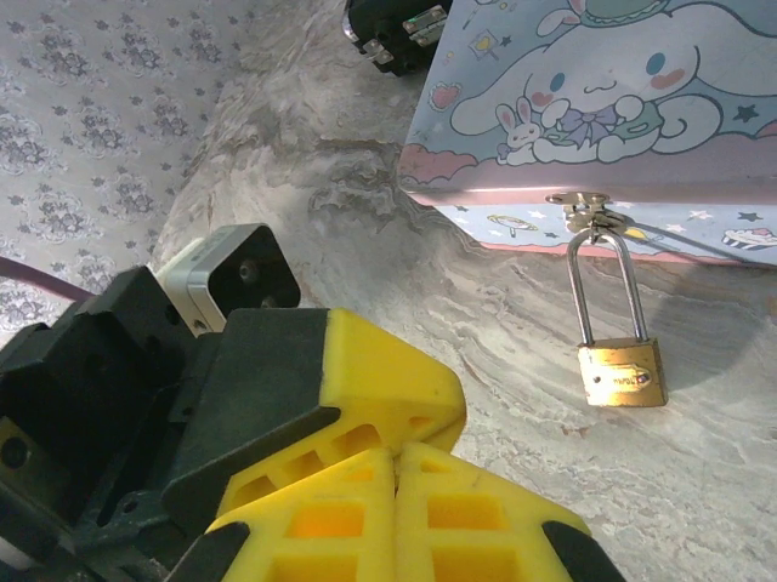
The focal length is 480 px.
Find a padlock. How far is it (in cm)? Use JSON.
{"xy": [622, 369], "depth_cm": 18.6}
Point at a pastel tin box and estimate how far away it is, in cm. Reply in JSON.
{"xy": [637, 102], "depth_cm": 15.8}
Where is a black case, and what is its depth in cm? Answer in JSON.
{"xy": [395, 33], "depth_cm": 32.3}
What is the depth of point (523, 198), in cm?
18.5
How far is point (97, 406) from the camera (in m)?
0.118
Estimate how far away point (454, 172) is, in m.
0.202
